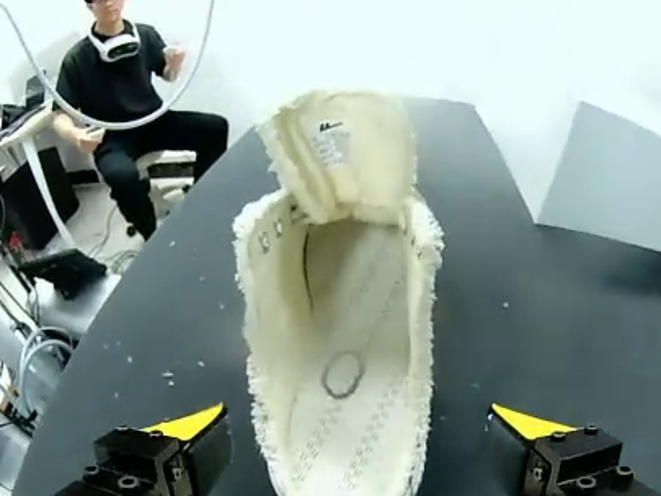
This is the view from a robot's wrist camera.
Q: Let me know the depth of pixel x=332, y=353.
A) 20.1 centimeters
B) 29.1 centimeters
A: A
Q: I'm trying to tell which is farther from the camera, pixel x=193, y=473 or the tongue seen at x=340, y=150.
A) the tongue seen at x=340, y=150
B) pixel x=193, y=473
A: A
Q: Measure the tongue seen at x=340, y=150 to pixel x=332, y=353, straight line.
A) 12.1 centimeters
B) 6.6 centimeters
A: A
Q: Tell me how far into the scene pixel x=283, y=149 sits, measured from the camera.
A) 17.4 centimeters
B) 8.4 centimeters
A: A
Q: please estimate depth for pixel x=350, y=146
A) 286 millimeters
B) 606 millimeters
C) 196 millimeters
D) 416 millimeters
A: C
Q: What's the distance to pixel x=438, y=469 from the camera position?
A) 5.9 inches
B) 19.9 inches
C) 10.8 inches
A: A
